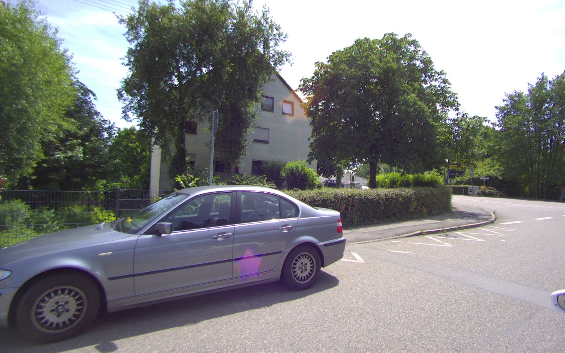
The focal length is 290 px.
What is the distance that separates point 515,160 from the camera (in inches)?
1389

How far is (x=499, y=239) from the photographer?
774 cm

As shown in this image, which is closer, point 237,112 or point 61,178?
point 61,178

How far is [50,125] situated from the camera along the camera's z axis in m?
9.81

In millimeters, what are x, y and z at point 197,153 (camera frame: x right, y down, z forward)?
(-6768, -1887, 22452)

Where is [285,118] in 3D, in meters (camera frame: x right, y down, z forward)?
(0.04, -5.24, 26.29)

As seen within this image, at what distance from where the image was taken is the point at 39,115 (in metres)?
8.88

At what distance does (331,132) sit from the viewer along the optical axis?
19094mm

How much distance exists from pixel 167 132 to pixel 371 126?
438 inches

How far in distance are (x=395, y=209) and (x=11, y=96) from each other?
12.9 metres

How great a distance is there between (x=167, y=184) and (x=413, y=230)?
17.9 metres

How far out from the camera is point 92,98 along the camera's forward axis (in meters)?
13.5

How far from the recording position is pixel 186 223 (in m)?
4.78

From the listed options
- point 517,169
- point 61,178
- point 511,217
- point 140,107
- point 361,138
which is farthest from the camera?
point 517,169

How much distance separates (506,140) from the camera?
3595 cm

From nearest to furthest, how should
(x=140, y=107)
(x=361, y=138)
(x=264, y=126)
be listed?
(x=140, y=107) < (x=361, y=138) < (x=264, y=126)

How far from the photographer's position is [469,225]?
998cm

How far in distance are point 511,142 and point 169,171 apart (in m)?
36.9

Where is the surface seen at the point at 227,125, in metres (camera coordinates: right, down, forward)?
(-3.43, -3.10, 17.50)

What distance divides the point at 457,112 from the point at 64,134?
55.6ft

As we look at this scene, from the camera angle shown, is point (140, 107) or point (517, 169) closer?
point (140, 107)

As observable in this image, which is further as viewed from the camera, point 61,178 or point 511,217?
point 511,217

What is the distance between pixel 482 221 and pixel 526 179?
114ft
